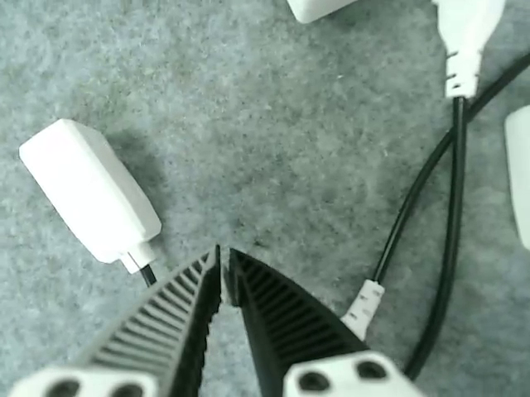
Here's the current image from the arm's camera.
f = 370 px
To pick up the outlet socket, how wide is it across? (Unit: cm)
about 2.9cm
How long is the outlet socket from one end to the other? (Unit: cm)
about 5.7cm
